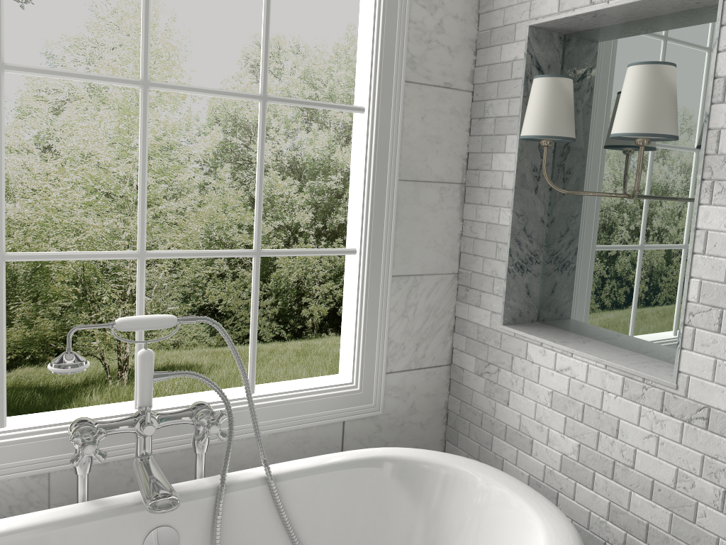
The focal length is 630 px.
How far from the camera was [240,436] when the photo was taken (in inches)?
85.3

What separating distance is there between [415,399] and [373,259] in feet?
2.07

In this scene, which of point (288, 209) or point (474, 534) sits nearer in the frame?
point (474, 534)

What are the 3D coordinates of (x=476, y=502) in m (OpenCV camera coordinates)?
(0.36, 0.82, 2.00)

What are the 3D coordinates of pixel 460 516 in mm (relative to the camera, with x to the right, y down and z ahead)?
(314, 869, 2022)

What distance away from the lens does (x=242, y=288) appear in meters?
7.54

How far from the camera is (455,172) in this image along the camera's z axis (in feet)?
8.21

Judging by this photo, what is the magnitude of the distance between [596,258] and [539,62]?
2.41ft

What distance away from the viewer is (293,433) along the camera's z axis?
2278 mm

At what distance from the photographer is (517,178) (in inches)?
90.4

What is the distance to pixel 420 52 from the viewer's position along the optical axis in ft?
7.68

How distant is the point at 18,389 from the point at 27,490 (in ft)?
17.4

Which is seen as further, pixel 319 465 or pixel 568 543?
pixel 319 465

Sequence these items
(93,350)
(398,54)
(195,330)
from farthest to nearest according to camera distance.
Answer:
(195,330) > (93,350) > (398,54)

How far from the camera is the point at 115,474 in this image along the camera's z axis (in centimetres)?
197

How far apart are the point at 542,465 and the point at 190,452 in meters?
1.21

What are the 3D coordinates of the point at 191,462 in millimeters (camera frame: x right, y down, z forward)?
(-573, 720, 2092)

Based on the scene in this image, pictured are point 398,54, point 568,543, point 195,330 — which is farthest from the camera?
point 195,330

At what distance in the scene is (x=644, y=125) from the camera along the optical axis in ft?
5.66

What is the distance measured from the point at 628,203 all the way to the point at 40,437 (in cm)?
198

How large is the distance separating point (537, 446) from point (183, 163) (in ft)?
18.6

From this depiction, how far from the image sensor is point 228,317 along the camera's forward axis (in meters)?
7.49
